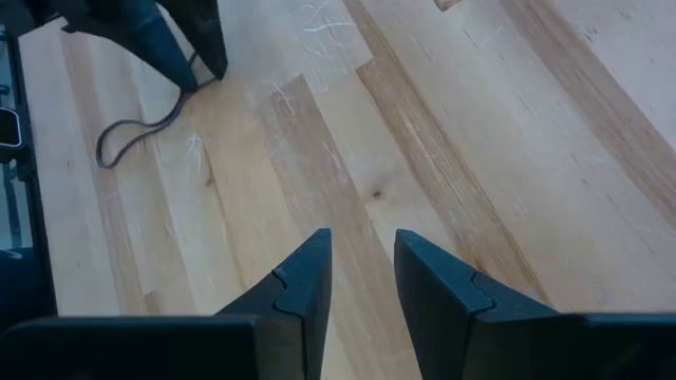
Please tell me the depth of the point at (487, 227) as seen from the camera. Depth: 16.6 cm.
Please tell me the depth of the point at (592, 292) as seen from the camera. Depth: 14.6 cm.
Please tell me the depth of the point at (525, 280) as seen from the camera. Depth: 15.6 cm.
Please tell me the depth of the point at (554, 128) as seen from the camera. Depth: 16.1 cm.
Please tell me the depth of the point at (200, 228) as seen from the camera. Depth: 23.5 cm.
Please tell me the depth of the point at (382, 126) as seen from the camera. Depth: 19.4 cm.
